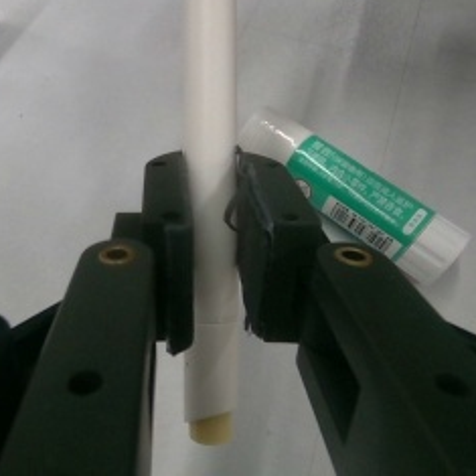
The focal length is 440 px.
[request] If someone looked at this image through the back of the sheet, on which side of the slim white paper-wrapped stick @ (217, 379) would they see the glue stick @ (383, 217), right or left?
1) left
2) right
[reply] 1)
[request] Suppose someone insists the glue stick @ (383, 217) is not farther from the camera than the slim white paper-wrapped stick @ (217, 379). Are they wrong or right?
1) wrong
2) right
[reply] 1)
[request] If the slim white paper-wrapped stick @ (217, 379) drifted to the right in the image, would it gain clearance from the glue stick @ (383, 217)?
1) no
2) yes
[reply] 1)
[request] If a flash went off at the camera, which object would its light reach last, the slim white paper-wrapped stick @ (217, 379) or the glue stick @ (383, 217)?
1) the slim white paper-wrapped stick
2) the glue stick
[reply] 2)
